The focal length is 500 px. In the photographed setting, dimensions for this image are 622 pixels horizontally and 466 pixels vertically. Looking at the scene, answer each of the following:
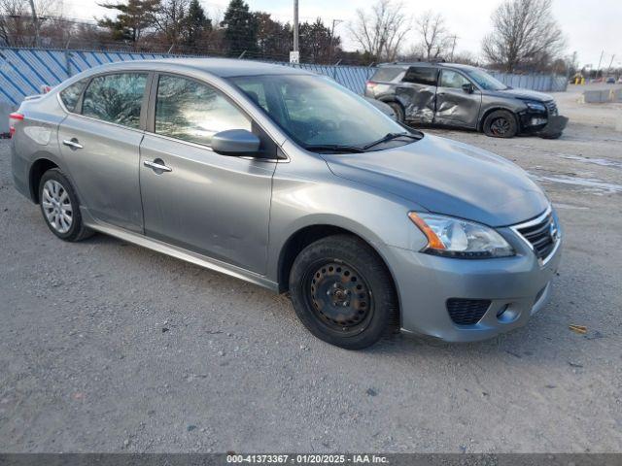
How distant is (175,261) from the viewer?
4336 millimetres

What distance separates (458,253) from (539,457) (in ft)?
3.39

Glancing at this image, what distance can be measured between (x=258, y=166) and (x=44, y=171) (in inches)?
104

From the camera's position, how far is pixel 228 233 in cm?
338

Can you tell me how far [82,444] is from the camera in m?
2.34

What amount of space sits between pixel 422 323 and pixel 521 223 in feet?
2.68

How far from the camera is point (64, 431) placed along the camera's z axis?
7.90 ft

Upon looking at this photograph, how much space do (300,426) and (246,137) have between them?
1.72m

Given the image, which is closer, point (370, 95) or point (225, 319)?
point (225, 319)

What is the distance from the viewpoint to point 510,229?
110 inches

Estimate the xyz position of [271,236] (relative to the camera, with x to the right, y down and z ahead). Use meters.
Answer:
(-0.25, 0.02, 3.18)

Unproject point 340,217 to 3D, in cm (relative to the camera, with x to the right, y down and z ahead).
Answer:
(17, -9, 288)

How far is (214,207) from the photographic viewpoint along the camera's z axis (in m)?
3.39

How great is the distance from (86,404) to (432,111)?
12.5 meters

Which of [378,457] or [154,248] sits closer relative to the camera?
[378,457]

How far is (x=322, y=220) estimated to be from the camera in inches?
116

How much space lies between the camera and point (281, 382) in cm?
281

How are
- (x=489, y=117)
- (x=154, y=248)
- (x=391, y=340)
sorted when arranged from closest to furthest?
(x=391, y=340) < (x=154, y=248) < (x=489, y=117)

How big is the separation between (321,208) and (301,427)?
1.21 metres

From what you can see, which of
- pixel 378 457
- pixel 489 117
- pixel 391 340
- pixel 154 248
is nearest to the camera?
pixel 378 457

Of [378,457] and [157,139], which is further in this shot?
[157,139]

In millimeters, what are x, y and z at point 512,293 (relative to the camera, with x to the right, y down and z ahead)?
(1110, 334, 2762)

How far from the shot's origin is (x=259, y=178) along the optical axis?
3189mm
